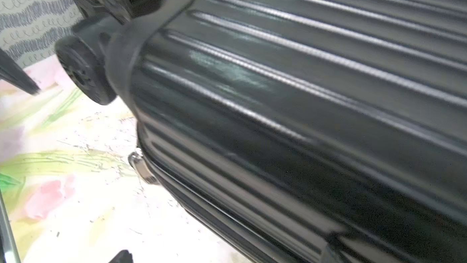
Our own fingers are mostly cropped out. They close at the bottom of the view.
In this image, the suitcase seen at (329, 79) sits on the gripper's right.
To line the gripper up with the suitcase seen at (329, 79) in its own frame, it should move 0.04 m to the right and 0.07 m up.
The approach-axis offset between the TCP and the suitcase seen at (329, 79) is 0.02 m.
